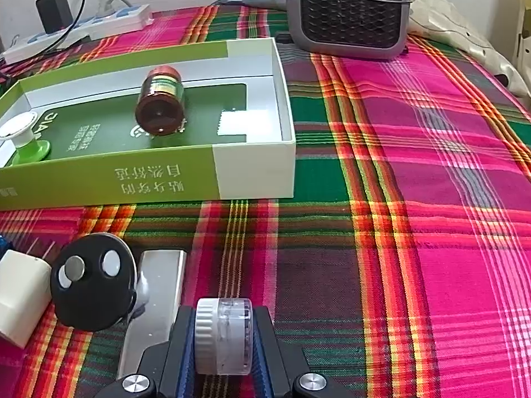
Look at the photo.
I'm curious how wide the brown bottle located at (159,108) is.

roughly 29 millimeters

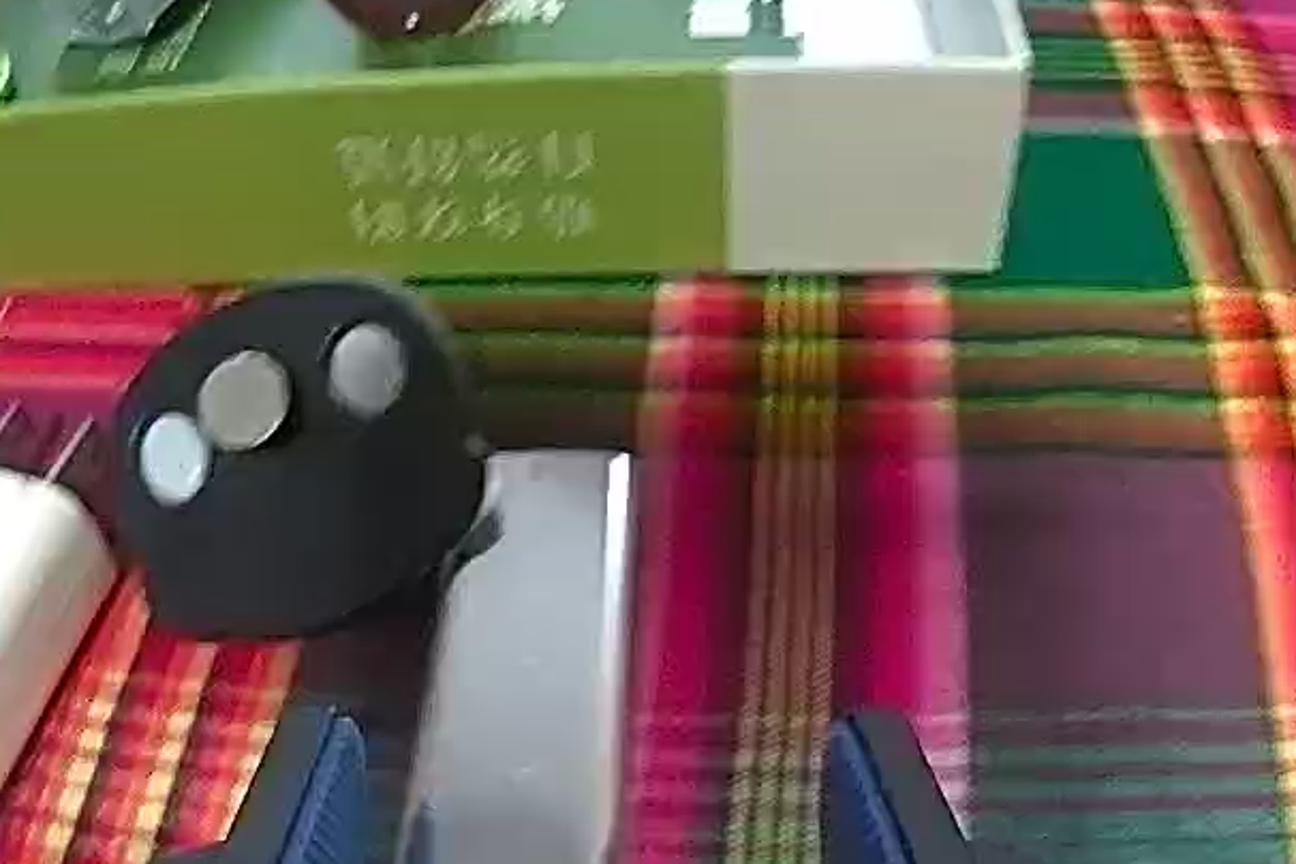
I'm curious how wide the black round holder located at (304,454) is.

roughly 44 millimeters

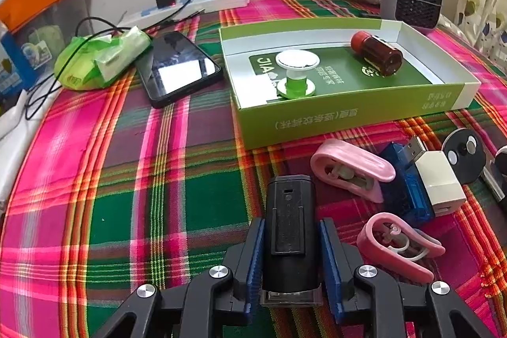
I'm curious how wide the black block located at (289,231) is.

roughly 24 millimeters

